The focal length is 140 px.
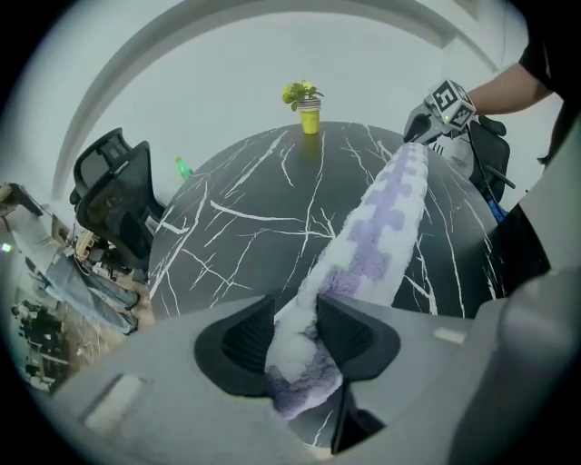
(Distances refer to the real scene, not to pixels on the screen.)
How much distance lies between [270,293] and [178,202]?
0.997ft

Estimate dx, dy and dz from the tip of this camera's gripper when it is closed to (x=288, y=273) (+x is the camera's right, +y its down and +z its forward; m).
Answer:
(-0.013, -0.005, 0.030)

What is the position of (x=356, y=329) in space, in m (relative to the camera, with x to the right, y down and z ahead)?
(0.038, 0.061, 0.067)

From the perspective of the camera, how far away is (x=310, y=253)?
5.93 inches

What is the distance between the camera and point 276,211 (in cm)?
19.9

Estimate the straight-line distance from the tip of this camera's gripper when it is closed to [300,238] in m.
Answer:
0.069

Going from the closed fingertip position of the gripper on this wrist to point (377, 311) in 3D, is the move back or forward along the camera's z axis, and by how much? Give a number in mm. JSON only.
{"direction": "back", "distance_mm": 38}

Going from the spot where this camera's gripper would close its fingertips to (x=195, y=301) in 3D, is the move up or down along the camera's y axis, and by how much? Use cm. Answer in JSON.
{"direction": "down", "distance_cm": 3.2}

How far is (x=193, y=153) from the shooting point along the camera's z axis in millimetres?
719

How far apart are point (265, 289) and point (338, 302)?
0.073m

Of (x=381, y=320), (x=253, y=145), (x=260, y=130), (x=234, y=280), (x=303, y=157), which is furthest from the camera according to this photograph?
(x=260, y=130)

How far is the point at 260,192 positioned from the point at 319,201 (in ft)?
0.333

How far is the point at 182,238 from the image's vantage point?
193mm

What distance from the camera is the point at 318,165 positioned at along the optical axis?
10.33 inches

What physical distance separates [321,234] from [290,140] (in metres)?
0.346

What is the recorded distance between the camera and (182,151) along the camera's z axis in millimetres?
683

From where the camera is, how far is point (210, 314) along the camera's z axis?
0.069 m

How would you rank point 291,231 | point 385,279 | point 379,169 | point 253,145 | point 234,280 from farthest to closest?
point 253,145
point 379,169
point 291,231
point 234,280
point 385,279

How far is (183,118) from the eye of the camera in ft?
1.733

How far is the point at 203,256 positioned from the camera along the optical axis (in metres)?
0.167

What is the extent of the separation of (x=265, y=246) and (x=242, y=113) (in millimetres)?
812

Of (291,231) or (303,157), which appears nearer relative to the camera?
(291,231)

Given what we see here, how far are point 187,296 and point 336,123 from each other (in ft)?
2.178

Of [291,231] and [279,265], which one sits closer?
[279,265]

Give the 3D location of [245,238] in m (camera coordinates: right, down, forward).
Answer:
(-0.063, 0.014, 0.176)

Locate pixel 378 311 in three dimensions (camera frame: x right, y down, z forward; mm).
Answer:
(55, 54, 72)

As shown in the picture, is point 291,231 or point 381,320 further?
point 291,231
